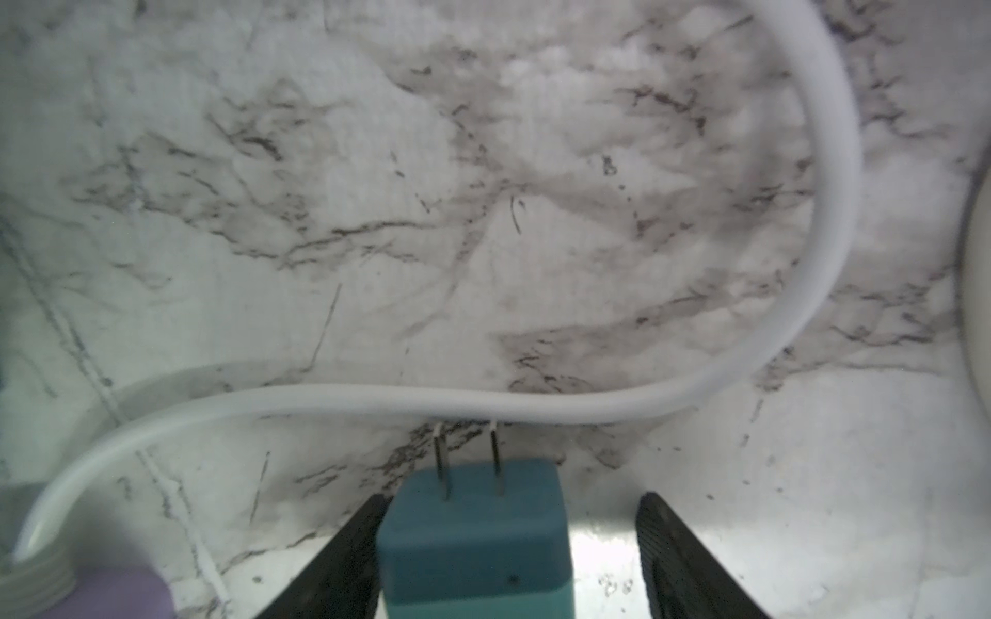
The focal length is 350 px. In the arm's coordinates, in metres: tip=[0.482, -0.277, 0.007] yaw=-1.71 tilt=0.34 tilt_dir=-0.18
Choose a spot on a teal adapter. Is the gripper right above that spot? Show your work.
Teal adapter: pixel (474, 541)
Where the gripper would land: (506, 511)
Offset right in the picture ≈ -0.006 m
Offset up in the picture ≈ 0.014 m (measured in the arm's xy plane; from this camera angle, the point appears below the landing spot)
Picture right, in the arm's axes = (cos(yaw), sin(yaw)) = (cos(-1.71), sin(-1.71)) = (-0.139, -0.990)
Picture up, in the arm's axes = (-sin(yaw), cos(yaw)) = (0.990, -0.139)
Move = offset right × picture right + offset up × picture up = -0.006 × (-0.139, -0.990) + 0.014 × (0.990, -0.139) = (0.015, 0.004) m
New position = tip + move = (0.482, -0.277) + (0.015, 0.004) = (0.497, -0.273) m
Length of the move = √(0.015² + 0.004²) = 0.016 m
Lined up (within 0.02 m)? 0.016 < 0.02, so yes
